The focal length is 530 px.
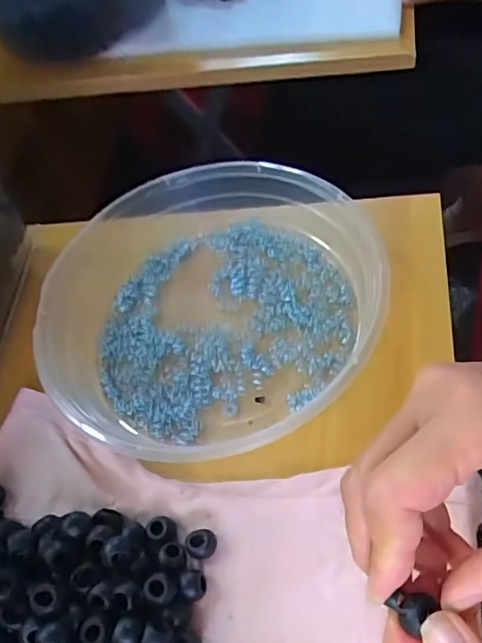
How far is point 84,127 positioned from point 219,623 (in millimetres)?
831

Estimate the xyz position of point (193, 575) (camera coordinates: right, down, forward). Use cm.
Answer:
(-2.4, 12.9, 25.2)

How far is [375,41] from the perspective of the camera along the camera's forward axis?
567mm

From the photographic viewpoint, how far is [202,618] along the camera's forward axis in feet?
0.807

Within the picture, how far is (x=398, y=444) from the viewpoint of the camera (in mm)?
176

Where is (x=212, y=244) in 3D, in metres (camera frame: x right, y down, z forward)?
(-0.015, -0.047, 0.391)

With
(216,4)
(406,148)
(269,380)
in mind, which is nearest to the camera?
(269,380)

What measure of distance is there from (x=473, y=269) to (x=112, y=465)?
87.5cm

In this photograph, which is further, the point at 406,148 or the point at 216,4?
the point at 406,148

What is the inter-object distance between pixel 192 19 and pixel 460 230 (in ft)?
1.875

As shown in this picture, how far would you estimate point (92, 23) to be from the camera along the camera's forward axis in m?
0.644

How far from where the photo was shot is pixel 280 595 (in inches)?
9.54

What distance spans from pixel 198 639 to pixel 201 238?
0.262 meters

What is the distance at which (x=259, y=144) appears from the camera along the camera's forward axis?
87.9 centimetres

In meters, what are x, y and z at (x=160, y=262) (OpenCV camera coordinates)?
(-0.051, -0.034, 0.392)

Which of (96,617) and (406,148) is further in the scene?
(406,148)

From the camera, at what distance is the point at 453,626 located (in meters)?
0.157

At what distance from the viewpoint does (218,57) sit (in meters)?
0.637

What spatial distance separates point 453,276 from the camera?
994 mm

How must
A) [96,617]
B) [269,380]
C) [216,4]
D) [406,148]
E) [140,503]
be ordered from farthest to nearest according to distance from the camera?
[406,148], [216,4], [269,380], [140,503], [96,617]

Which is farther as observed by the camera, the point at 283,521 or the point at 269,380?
the point at 269,380

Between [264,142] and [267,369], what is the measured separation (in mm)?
621

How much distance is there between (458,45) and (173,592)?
0.579 m
